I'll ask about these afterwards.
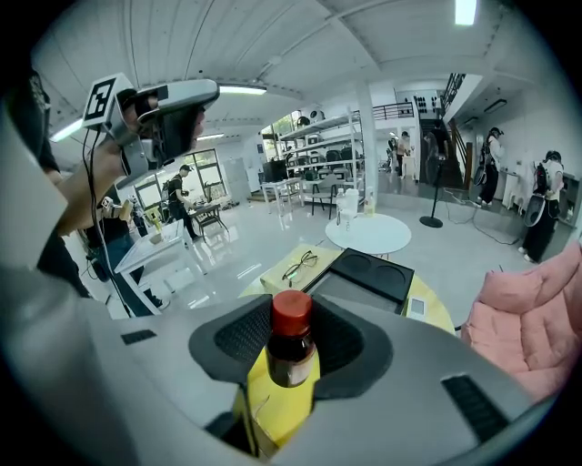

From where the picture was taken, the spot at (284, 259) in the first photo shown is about 48 centimetres away.
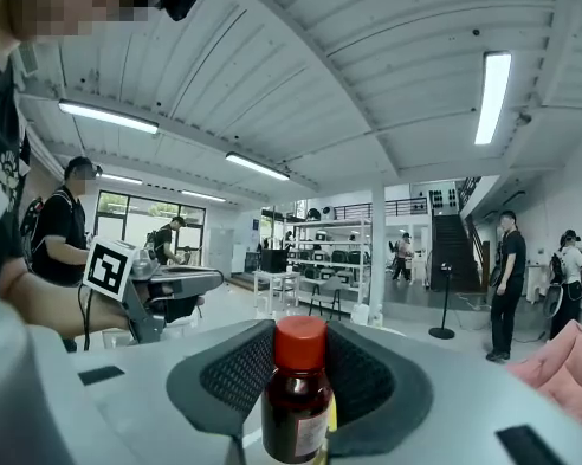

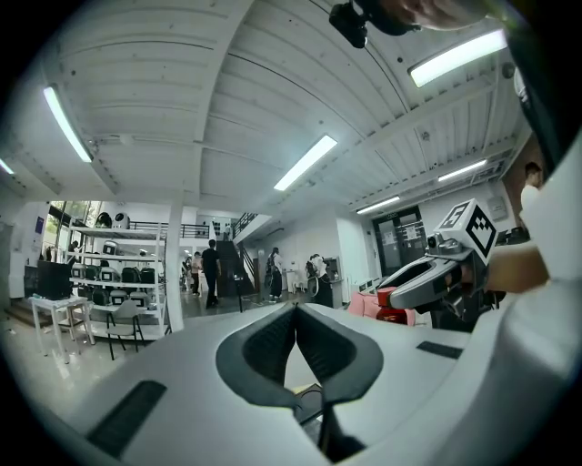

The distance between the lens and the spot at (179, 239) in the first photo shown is 85 centimetres.
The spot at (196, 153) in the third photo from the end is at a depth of 466 centimetres.
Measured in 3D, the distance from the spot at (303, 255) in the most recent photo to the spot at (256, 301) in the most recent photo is 203 centimetres.
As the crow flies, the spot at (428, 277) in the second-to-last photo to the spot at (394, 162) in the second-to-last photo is 351 centimetres.
